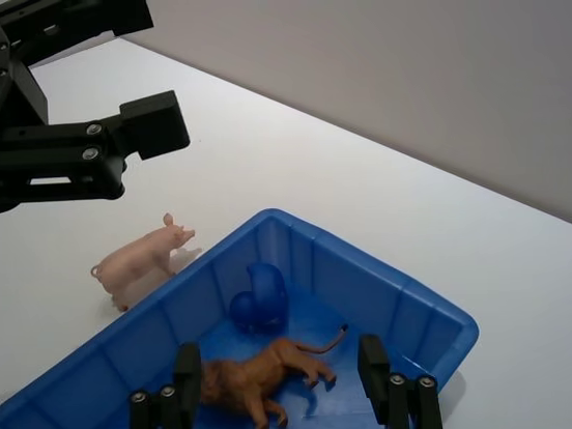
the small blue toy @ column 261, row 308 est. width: 4.2 cm.
